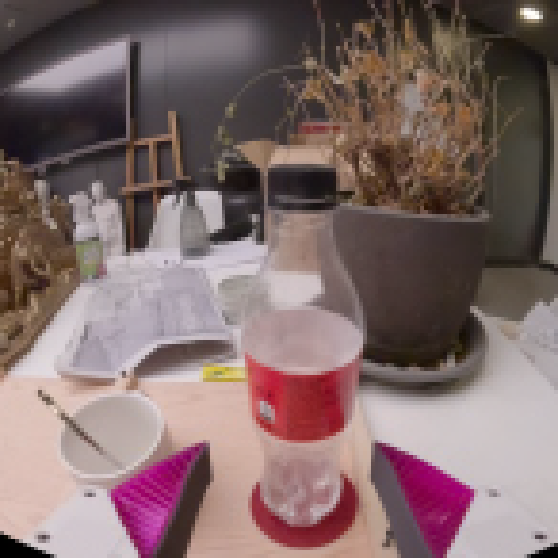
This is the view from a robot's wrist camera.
depth difference (the spot at 97,120 farther than the spot at 300,540) - 1.75 m
depth difference (the spot at 47,128 farther than the spot at 387,116) - 1.48 m
depth difference (the spot at 494,300 farther than the spot at 166,479) - 2.17 m
